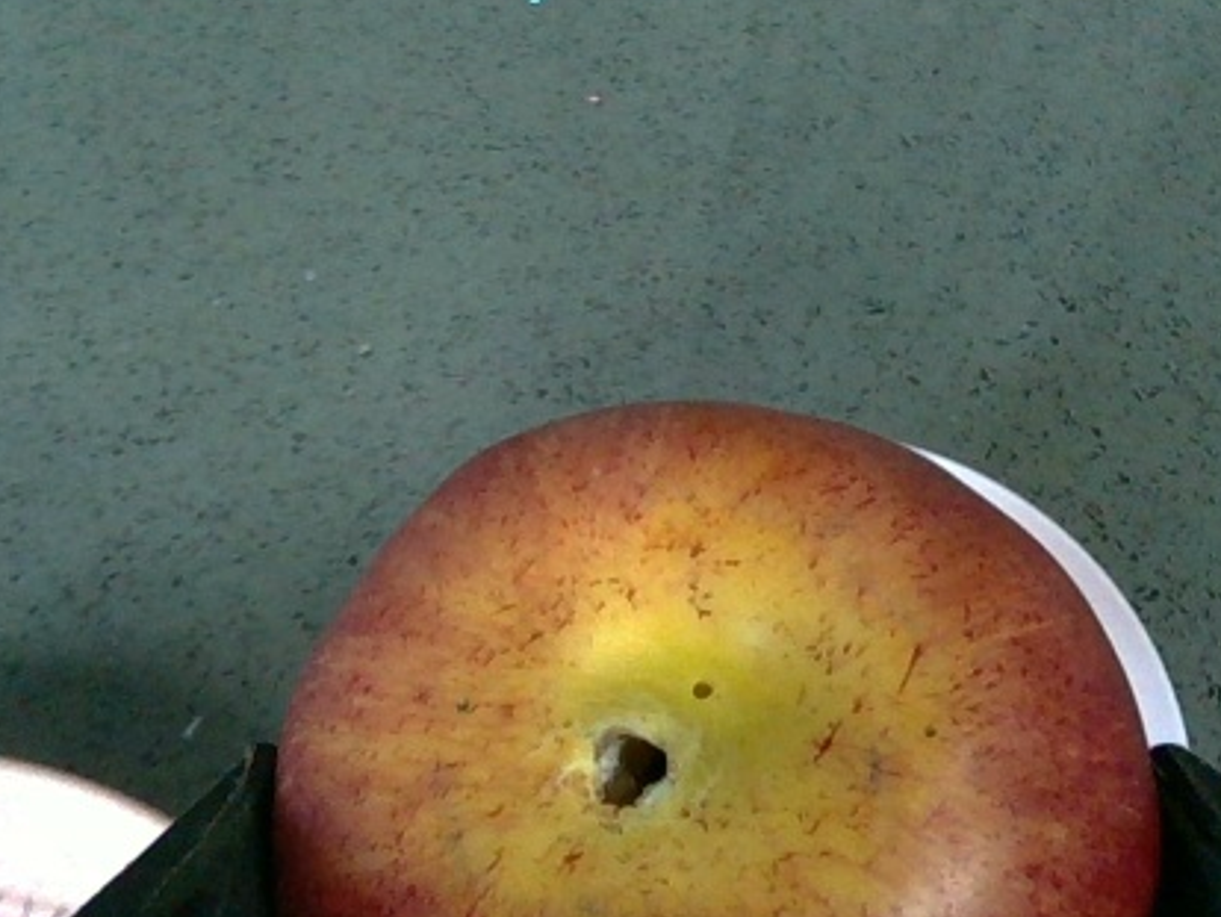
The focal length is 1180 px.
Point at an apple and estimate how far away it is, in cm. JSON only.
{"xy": [718, 815], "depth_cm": 8.0}
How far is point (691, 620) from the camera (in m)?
0.087
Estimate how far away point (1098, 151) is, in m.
0.340
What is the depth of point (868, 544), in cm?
8.9
